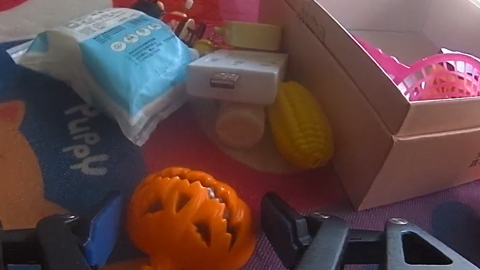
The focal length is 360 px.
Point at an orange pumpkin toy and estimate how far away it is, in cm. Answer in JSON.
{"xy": [191, 224], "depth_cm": 12.2}
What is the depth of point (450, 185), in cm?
16.8
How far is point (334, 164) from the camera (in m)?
0.19
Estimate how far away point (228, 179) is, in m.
0.18
